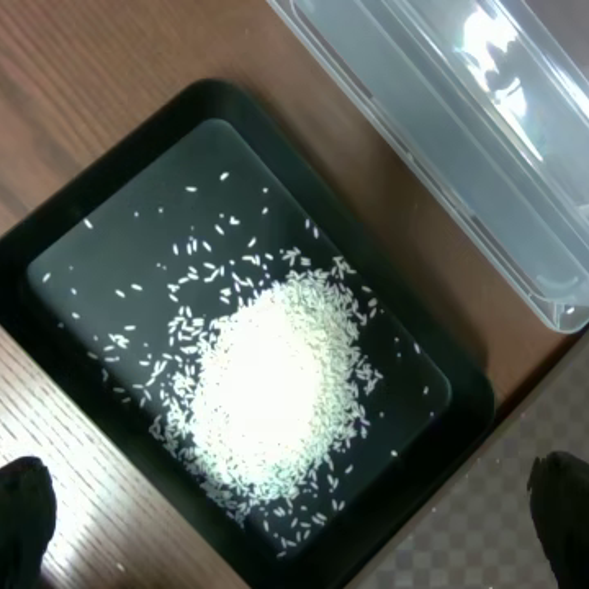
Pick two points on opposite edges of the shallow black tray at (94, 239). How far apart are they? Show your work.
Actual span: about 29.1 cm
Opposite edges: (87, 170), (412, 513)
Apparent span = sqrt((412 - 87)^2 + (513 - 170)^2) = 473 px
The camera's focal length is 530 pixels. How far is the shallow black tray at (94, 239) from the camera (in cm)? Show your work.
Depth = focal length * actual span / apparent span = 530 * 29.1 / 473 = 32.6 cm
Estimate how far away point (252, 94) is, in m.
0.35
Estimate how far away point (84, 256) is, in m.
0.33
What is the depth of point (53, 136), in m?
0.33
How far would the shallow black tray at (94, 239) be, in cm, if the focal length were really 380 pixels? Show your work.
Depth = focal length * actual span / apparent span = 380 * 29.1 / 473 = 23.4 cm
